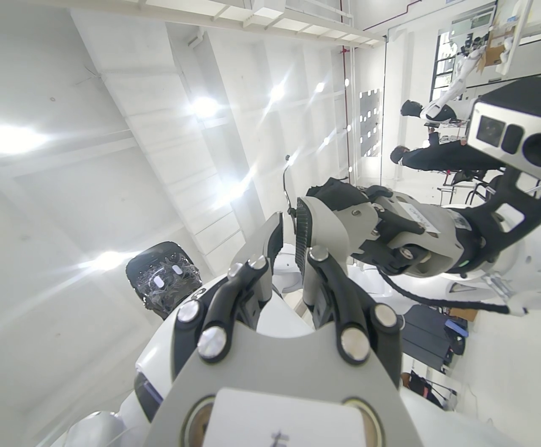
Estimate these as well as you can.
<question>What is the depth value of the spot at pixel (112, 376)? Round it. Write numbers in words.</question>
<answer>Four hundred twenty-four centimetres</answer>
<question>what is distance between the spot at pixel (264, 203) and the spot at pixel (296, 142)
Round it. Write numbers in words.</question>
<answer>Two hundred twenty-five centimetres</answer>
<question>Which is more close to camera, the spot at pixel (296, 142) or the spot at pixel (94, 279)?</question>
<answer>The spot at pixel (94, 279)</answer>
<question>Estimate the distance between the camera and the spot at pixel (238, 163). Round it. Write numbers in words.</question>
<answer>Five hundred forty-eight centimetres</answer>
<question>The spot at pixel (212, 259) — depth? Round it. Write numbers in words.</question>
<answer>Five hundred eighty-nine centimetres</answer>
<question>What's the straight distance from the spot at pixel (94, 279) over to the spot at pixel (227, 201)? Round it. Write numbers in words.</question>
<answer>Three hundred twenty-six centimetres</answer>
